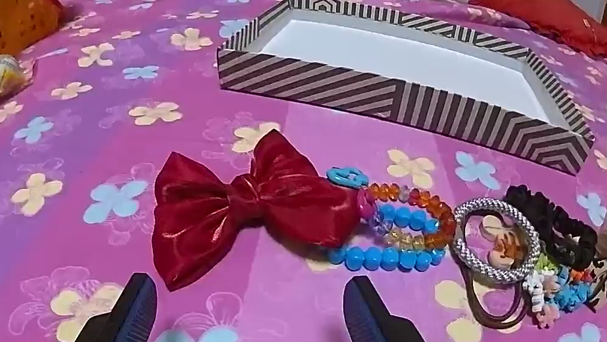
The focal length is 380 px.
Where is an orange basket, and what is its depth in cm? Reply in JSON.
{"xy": [1, 18], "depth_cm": 39.1}
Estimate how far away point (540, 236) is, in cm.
16.4
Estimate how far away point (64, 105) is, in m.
0.31
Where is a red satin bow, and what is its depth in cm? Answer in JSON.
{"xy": [200, 214], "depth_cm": 18.3}
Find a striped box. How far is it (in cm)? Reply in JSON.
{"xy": [471, 120], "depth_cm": 24.2}
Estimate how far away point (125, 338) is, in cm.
8.9
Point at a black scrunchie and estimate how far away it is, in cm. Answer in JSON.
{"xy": [542, 211], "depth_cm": 17.6}
